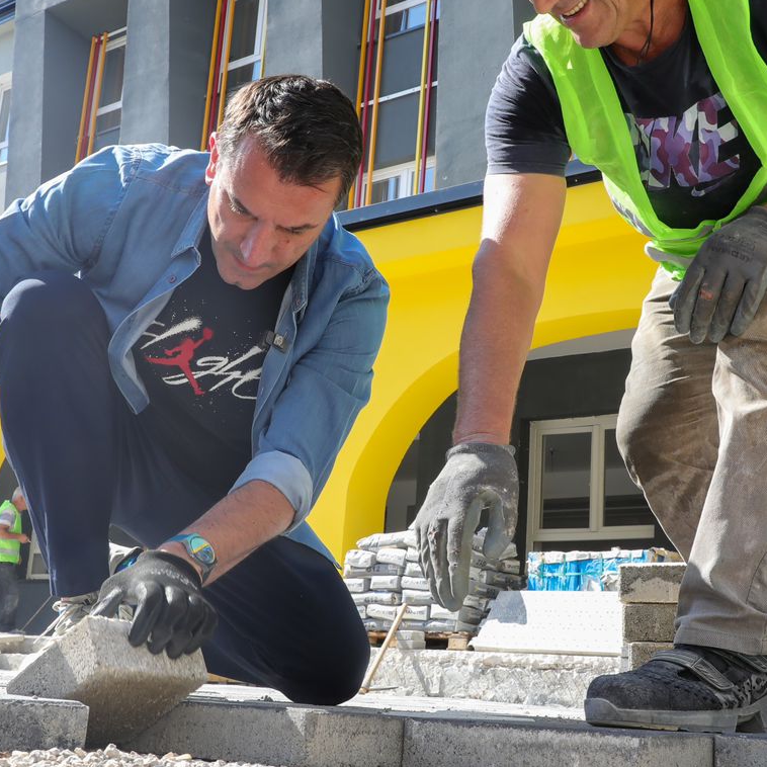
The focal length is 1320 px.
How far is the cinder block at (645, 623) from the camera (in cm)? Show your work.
Endpoints: (622, 623), (674, 623)
Actual span ≈ 16.4 cm
Span in pixels = 674 − 622 = 52 px
Distance = focal length × actual span ÷ span in pixels = 1320 × 16.4 ÷ 52 = 416.3 cm
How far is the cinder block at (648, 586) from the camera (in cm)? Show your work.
Endpoints: (619, 580), (682, 579)
Actual span ≈ 20.0 cm
Span in pixels = √((682 − 619)² + (580 − 579)²) = 63 px
Distance = focal length × actual span ÷ span in pixels = 1320 × 20.0 ÷ 63 = 419.0 cm
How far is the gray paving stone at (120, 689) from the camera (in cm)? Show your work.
Endpoints: (7, 691), (207, 673)
Actual span ≈ 37.2 cm
Span in pixels = √((207 − 7)² + (691 − 673)²) = 201 px
Distance = focal length × actual span ÷ span in pixels = 1320 × 37.2 ÷ 201 = 244.3 cm
